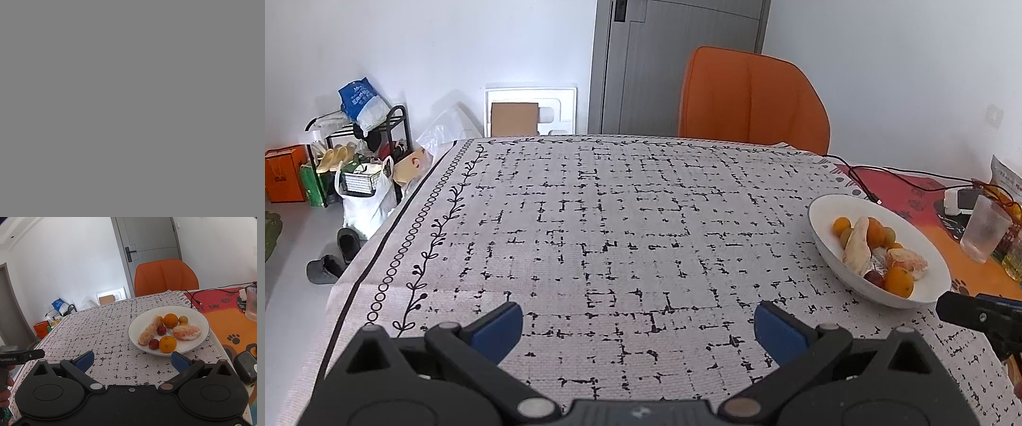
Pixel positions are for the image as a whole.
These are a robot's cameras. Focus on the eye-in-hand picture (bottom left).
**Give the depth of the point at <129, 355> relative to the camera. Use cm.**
28.0 cm, roughly.

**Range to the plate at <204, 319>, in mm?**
About 267 mm from the camera.

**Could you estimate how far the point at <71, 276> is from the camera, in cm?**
Roughly 168.4 cm.

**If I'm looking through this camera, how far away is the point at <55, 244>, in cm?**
Maybe 137.3 cm.

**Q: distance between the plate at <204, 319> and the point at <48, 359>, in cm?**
Around 49.7 cm, point to point.

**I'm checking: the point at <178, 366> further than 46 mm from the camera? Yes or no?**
yes

